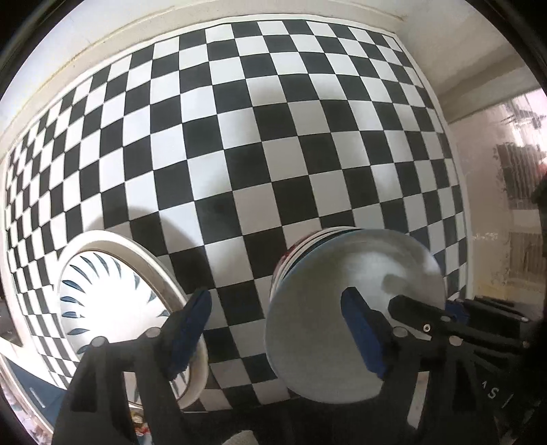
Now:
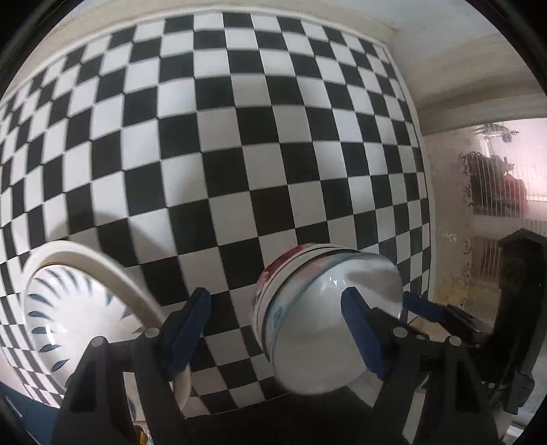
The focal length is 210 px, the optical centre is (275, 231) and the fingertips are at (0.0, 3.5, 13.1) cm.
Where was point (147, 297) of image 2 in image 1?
[173, 283]
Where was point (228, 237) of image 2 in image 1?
[252, 227]
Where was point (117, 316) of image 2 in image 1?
[144, 299]
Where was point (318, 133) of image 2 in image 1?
[335, 124]
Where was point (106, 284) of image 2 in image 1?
[136, 269]
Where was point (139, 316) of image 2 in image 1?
[165, 299]
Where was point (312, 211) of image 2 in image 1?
[336, 200]
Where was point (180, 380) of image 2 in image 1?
[196, 373]
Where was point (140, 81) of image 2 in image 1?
[163, 92]
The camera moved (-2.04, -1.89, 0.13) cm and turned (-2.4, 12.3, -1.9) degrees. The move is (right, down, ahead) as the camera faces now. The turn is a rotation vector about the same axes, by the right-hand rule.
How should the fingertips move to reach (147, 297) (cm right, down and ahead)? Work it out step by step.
Match in image 1: (173, 283)
Lens distortion: too large to triangulate
Estimated depth ≈ 12.6 cm
Right of the camera ≈ -9.2 cm
Down from the camera ≈ 4.7 cm
From the fingertips = (right, down, depth) − fingertips = (-9.2, 4.7, 12.6) − (0.0, 3.5, 13.1) = (-9.2, 1.2, -0.5) cm
Between the fingers? no
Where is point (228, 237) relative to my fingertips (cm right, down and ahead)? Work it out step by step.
Match in image 1: (252, 227)
Lens distortion: small
Corrected for the turn = (252, 227) rotated by (2.4, -12.3, 1.9) degrees = (205, 216)
Parallax in x = 205 − 228 = -23 px
Pixels from centre = 205 − 275 = -70 px
Depth = (focal length × move right − pixels from centre × move ahead) ÷ parallax = (210 × (-2.04) − (-70) × 0.13) ÷ (-23) = (-428.4 − (-9.1)) ÷ (-23) = -419.3 ÷ (-23) = 18.2 cm
Right of the camera = (x − centre x) × depth ÷ focal length = (228 − 275) × 18.2 ÷ 210 = -4.1 cm
Down from the camera = (y − centre y) × depth ÷ focal length = (237 − 231) × 18.2 ÷ 210 = 0.5 cm
From the fingertips = (right, down, depth) − fingertips = (-4.1, 0.5, 18.2) − (0.0, 3.5, 13.1) = (-4.1, -3.0, 5.1) cm
Between the fingers? no
